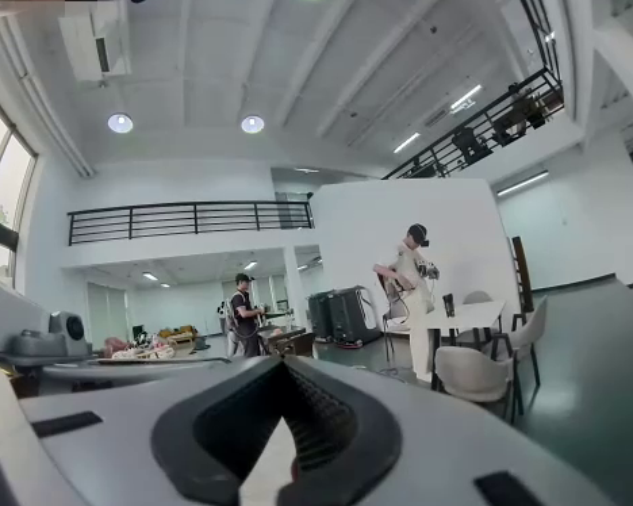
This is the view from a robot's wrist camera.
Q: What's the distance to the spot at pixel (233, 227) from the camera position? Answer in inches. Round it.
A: 189 inches.
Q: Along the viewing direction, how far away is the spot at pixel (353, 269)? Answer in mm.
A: 4388 millimeters.
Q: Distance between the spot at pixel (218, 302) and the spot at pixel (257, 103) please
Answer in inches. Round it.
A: 293 inches.
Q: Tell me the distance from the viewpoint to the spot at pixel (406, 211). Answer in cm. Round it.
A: 324 centimeters.
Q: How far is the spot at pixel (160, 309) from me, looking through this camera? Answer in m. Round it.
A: 6.62 meters.
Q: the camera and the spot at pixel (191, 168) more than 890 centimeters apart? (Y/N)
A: N.
